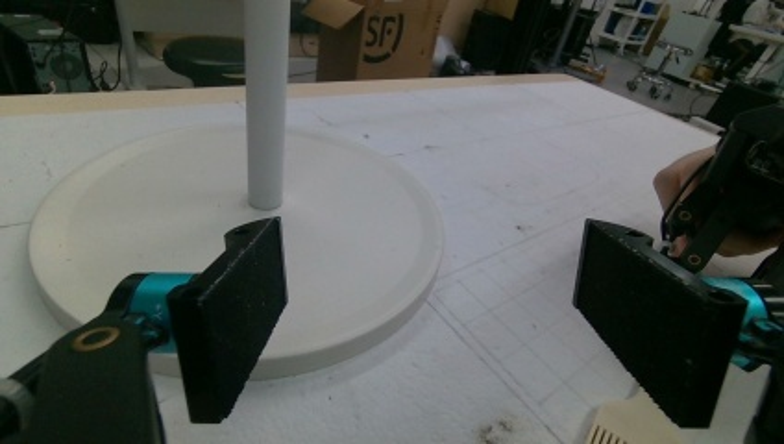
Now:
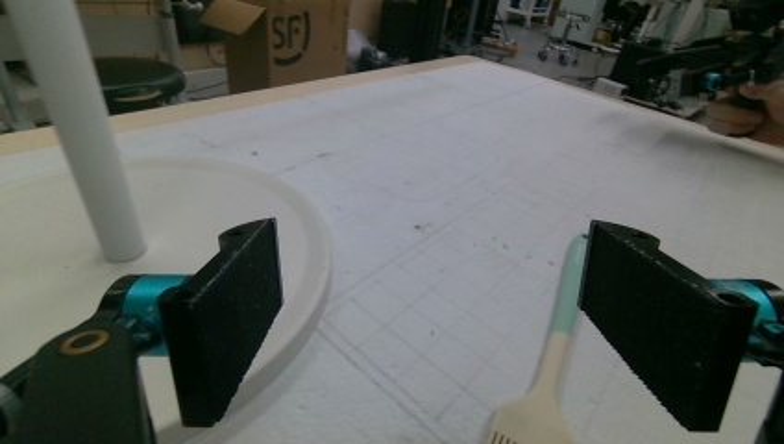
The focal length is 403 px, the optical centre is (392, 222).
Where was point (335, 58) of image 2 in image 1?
[421, 62]
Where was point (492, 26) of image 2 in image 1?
[582, 50]
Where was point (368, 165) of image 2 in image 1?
[471, 163]
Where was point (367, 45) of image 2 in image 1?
[452, 53]
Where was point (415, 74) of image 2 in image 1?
[514, 85]
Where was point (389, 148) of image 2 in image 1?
[490, 151]
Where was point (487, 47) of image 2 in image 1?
[574, 70]
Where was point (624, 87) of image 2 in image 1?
[721, 130]
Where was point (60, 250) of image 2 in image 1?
[213, 191]
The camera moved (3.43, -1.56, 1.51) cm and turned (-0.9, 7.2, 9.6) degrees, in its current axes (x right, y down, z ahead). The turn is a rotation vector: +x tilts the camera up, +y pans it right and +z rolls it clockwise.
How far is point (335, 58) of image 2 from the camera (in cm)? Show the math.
Same point in image 1: (421, 62)
Lens distortion: small
With the camera's turn undone = (421, 62) rotated by (0.9, -7.2, -9.6) degrees = (343, 56)
Shift in x = 343 - 335 = 8 px, too small to triangulate
Estimated depth ≈ 196.8 cm
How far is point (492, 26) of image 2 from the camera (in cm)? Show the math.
Same point in image 1: (582, 50)
Lens distortion: small
With the camera's turn undone = (582, 50) rotated by (0.9, -7.2, -9.6) degrees = (495, 26)
Shift in x = 495 - 492 = 3 px, too small to triangulate
Estimated depth ≈ 402.5 cm
